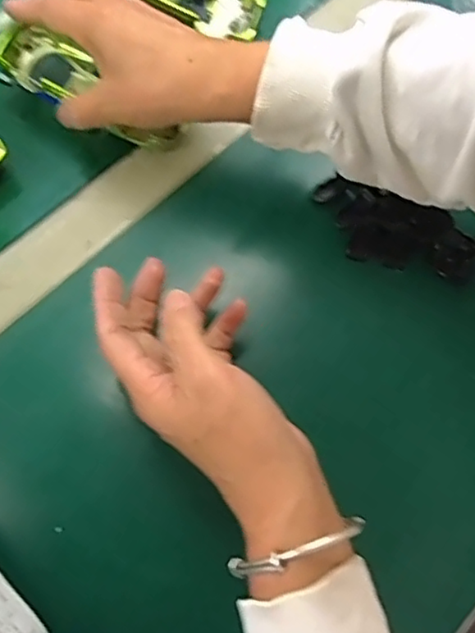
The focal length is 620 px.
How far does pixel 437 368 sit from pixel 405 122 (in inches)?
8.40

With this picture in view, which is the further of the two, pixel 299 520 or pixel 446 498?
pixel 446 498

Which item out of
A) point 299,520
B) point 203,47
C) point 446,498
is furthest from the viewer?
point 446,498

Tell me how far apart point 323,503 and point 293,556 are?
3.1 centimetres

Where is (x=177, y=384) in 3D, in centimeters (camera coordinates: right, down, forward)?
(-2.8, 3.2, 29.2)

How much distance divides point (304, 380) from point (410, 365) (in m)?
0.079

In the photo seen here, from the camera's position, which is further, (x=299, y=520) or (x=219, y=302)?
(x=219, y=302)

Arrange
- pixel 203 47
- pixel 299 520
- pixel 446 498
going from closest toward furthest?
pixel 299 520 < pixel 203 47 < pixel 446 498

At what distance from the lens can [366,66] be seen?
29.8 cm

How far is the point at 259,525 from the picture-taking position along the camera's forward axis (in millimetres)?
282

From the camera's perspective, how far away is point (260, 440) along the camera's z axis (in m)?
0.285

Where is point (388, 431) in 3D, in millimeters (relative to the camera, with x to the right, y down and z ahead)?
(113, 86, 466)

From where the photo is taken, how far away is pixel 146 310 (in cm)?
35.1

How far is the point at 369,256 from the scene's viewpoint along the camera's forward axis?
15.61 inches

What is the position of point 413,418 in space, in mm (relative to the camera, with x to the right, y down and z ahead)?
(131, 76, 465)

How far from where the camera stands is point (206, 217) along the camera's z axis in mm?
463

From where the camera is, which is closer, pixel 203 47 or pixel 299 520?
pixel 299 520

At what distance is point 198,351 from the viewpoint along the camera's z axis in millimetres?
291

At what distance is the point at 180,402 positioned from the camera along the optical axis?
0.950 feet

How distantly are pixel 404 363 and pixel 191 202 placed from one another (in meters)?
0.199

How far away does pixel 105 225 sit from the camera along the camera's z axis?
40.0 cm

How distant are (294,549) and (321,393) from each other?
0.205 m

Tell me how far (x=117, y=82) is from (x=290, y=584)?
0.910 ft
